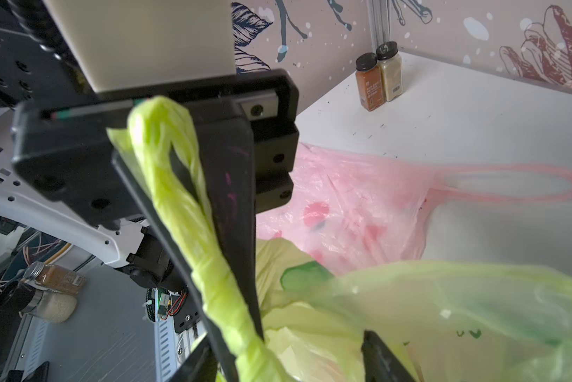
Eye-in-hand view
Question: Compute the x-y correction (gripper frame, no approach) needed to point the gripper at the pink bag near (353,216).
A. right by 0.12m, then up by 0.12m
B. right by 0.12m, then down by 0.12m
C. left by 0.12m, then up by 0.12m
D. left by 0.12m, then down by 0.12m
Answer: B.

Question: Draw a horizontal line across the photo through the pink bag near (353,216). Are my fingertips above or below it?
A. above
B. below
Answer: B.

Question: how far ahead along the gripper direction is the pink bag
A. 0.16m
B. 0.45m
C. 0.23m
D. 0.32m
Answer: D.

